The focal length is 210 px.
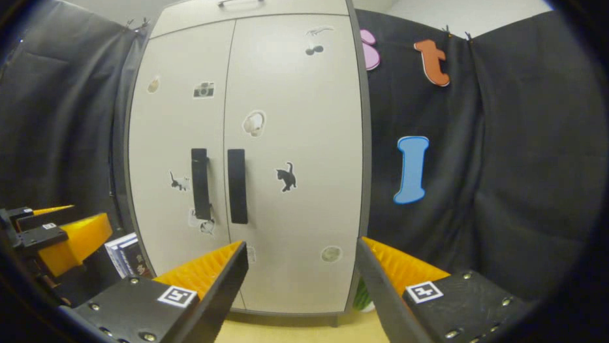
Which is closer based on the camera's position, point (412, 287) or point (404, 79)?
point (412, 287)

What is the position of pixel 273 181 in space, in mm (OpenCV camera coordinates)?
(-55, 21, 366)

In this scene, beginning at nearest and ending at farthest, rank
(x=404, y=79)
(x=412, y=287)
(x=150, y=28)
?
(x=412, y=287) < (x=150, y=28) < (x=404, y=79)

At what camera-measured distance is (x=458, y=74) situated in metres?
0.680

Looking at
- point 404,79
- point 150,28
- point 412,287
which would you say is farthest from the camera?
point 404,79

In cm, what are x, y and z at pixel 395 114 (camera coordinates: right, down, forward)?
(35.0, -24.0, 72.0)

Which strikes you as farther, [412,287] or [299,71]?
[299,71]

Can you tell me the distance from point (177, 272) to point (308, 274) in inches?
14.13

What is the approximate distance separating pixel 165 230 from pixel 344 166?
1.351 feet

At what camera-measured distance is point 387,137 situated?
28.90 inches

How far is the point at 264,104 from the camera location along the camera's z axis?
349 mm

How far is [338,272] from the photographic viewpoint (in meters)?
0.390

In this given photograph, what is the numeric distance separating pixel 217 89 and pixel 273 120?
13.2 cm

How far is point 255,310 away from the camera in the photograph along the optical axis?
41.2cm

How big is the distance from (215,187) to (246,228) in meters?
0.106

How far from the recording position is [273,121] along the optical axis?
1.158 ft

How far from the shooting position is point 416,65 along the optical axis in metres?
0.686

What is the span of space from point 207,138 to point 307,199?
0.223m

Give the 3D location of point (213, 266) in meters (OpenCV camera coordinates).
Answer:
(-0.054, 0.067, 0.106)

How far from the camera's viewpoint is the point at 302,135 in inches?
14.05

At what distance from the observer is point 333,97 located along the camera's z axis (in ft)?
1.145

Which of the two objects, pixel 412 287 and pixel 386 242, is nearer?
pixel 412 287

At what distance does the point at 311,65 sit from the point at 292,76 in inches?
1.79
